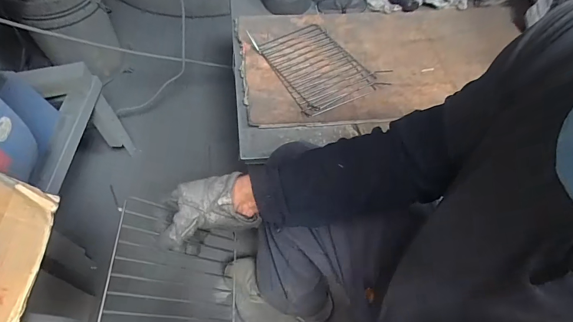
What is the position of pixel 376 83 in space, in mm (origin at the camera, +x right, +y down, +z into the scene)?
(214, -183, 806)

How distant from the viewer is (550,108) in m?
0.27

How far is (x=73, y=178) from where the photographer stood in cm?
108.2

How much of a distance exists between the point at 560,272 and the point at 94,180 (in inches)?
47.97

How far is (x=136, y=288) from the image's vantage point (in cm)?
62.6

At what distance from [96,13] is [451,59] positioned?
113.7cm

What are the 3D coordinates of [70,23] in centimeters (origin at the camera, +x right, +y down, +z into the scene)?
(-73.0, -46.3, 115.2)

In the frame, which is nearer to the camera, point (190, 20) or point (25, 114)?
point (25, 114)

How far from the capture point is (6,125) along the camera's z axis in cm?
54.9

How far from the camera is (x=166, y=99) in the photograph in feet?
4.39

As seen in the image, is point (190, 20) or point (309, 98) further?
point (190, 20)

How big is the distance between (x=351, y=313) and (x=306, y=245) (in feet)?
1.50

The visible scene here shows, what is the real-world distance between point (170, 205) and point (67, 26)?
3.377ft

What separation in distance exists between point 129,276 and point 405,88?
2.322 ft

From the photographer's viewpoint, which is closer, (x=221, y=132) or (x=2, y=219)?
(x=2, y=219)

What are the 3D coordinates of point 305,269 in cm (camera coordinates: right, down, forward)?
(4.1, 24.1, 75.9)

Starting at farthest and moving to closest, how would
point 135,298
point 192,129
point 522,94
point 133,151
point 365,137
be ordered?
point 192,129 > point 133,151 > point 135,298 > point 365,137 > point 522,94

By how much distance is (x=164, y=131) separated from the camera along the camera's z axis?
1448 millimetres

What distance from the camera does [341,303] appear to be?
3.130ft

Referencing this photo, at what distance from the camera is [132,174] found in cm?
119.6

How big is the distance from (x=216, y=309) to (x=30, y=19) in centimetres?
112.6

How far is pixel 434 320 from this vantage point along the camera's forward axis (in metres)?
0.32

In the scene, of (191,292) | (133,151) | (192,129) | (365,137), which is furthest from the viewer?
(192,129)
